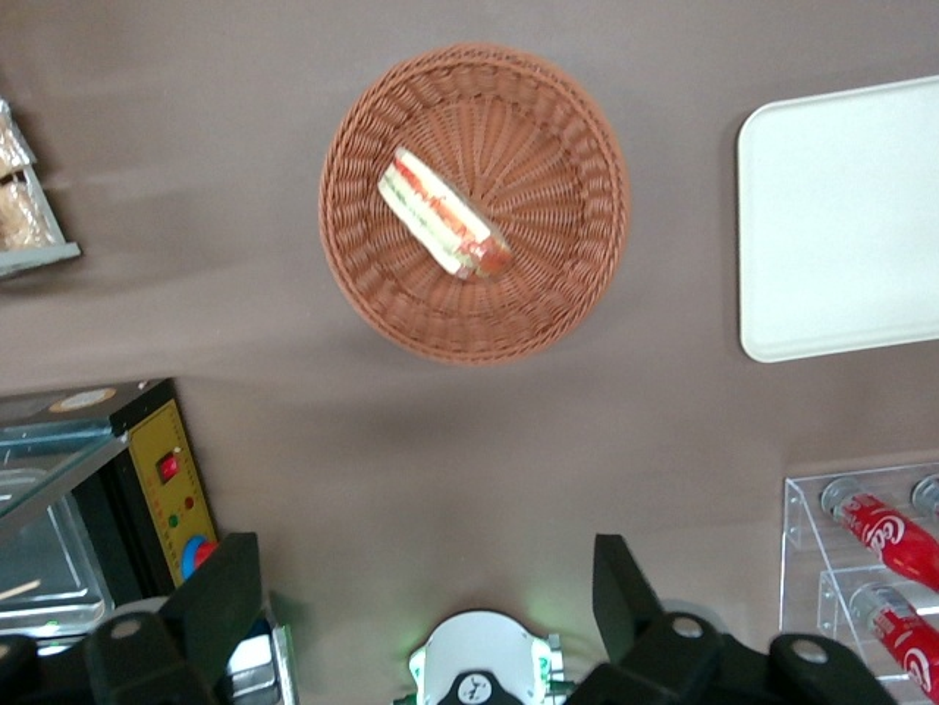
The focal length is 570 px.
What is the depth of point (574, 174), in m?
0.561
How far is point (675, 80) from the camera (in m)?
0.549
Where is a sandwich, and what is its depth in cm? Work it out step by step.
Position in the image: (443, 216)
Edges: (418, 240), (461, 197)
Size in the image = √((461 - 418)² + (240 - 197)²) = 61 px
Actual size ≈ 5.2 cm
Depth = focal length · actual size / size in the image = 570 · 5.2 / 61 = 48.6 cm
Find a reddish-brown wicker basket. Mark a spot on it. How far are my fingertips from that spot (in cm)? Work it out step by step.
Where the fingertips would meet: at (431, 542), depth ≈ 16.3 cm
Reddish-brown wicker basket: at (572, 162), depth ≈ 55.6 cm
Forward = object depth - fingertip depth = 55.6 - 16.3 = 39.3 cm
Right of the fingertips ≈ 10.9 cm
Down from the fingertips ≈ -24.6 cm
Total distance = √(forward² + right² + down²) = √(39.3² + 10.9² + (-24.6)²) = 47.6 cm
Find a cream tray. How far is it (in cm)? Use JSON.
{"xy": [842, 221], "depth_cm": 58.6}
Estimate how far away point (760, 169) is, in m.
0.571
